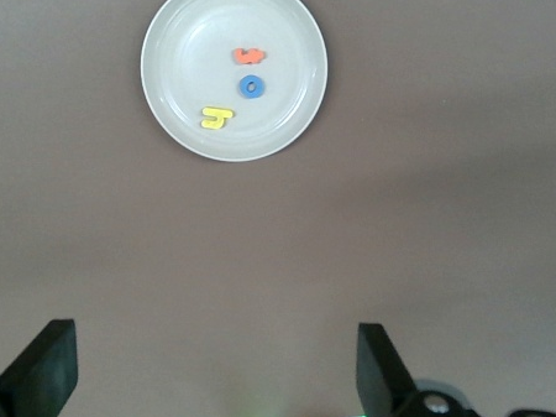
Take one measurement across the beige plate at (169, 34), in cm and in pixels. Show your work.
Actual size: about 20.0 cm
Opposite edges: (140, 67), (328, 67)
Apparent size = 328 - 140 = 188 px
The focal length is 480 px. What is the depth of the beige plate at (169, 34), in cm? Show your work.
Distance from the camera = focal length * actual size / apparent size = 480 * 20.0 / 188 = 51.1 cm
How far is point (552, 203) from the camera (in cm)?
56.8
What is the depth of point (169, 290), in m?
0.609
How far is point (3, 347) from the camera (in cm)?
63.6
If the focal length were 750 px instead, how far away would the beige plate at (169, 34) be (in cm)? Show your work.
Distance from the camera = focal length * actual size / apparent size = 750 * 20.0 / 188 = 79.8 cm
